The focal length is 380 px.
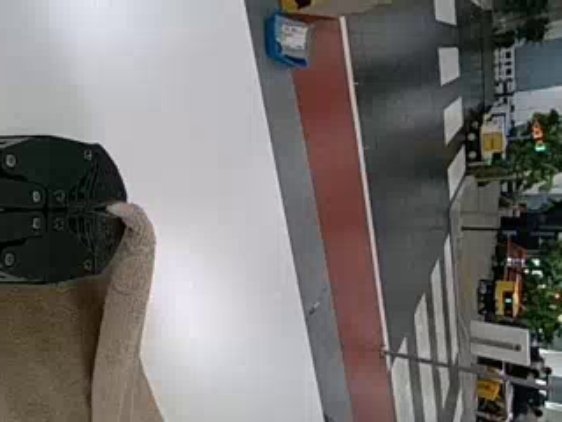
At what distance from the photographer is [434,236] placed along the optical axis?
18.136 feet

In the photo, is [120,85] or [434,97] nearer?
[120,85]

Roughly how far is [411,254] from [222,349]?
13.964ft

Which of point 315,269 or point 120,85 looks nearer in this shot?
point 120,85

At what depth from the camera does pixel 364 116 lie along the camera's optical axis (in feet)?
10.520

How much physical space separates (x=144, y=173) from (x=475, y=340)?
7752mm

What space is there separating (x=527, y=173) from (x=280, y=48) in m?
7.687

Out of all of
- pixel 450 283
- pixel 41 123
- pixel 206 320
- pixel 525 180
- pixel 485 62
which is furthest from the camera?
pixel 485 62

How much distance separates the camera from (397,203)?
400.8 cm

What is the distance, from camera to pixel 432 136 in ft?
17.949

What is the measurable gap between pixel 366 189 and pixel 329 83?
97.4 cm

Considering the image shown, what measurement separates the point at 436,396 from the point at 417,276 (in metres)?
2.002

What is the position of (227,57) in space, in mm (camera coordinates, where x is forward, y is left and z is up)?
(487, 70, 199)

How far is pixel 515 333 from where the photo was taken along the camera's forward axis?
6667 mm

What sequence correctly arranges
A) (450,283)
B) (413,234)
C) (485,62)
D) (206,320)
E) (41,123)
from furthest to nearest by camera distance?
(485,62), (450,283), (413,234), (206,320), (41,123)

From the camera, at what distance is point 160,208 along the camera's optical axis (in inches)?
15.76

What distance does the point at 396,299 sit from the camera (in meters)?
3.919

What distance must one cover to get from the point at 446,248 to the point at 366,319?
3627 millimetres

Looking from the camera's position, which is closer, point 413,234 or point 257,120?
point 257,120

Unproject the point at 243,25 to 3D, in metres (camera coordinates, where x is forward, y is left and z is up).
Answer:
(0.513, 0.052, 0.253)

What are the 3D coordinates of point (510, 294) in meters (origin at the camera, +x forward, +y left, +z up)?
(8.303, -4.791, -1.753)

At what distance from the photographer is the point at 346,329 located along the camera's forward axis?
2.844 metres

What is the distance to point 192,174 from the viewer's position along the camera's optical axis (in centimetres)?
43.7
